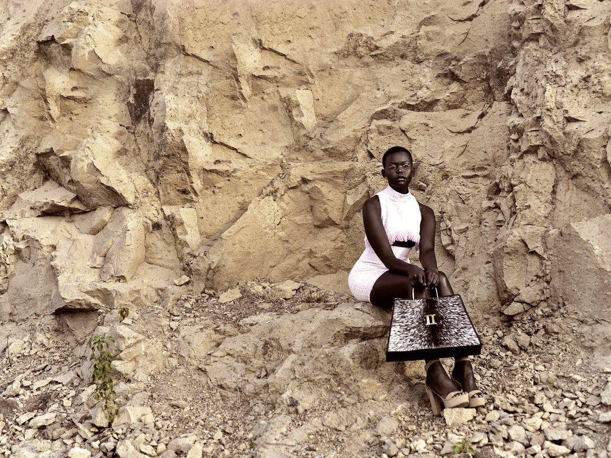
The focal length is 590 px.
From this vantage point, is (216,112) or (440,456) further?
(216,112)

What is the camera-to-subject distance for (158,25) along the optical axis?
598 cm

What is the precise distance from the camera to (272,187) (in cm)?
559

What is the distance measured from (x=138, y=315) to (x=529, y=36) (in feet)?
13.2

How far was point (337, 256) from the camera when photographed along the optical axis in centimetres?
558

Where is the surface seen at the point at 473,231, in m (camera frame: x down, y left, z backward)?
(0.02, -1.38, -4.88)

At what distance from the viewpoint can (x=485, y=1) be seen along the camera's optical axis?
5915mm

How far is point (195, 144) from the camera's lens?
555 cm

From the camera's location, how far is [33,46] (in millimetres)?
6278

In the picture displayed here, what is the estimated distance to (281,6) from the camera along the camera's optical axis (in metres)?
6.04

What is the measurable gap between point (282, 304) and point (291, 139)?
1.66m

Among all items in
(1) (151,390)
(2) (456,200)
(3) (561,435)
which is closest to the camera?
(3) (561,435)

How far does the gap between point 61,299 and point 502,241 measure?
3.66m

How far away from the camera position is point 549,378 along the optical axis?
3720mm

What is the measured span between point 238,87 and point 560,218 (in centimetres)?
321

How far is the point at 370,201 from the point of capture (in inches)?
169

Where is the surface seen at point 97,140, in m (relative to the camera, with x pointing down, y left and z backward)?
(-0.86, 2.03, -5.75)

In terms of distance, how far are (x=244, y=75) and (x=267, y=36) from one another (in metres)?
0.51

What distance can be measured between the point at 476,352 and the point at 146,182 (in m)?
3.50

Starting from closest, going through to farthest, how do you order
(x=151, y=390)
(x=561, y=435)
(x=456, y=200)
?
(x=561, y=435) → (x=151, y=390) → (x=456, y=200)

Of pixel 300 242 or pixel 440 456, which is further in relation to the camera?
pixel 300 242

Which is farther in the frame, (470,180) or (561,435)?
(470,180)

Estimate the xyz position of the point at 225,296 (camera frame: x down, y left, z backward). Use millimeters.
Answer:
(588, 699, -5185)
